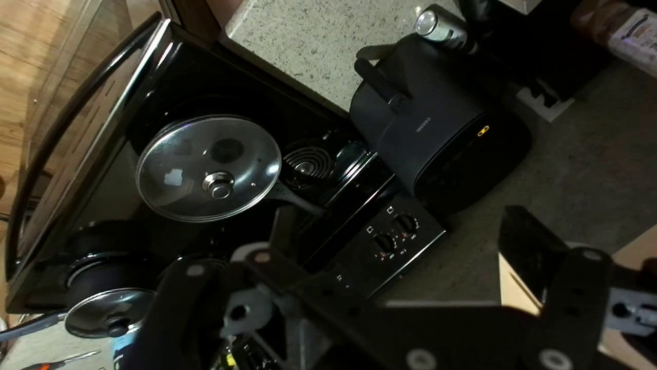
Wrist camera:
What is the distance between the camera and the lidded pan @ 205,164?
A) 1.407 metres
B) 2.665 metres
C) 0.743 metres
C)
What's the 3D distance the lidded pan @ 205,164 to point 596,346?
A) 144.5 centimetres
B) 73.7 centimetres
B)
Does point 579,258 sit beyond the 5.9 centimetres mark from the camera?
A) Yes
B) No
A)
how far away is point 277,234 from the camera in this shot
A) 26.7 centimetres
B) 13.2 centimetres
B)
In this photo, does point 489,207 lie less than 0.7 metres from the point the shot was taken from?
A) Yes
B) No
B)
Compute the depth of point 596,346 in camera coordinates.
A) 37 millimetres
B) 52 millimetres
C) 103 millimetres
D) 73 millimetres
D)
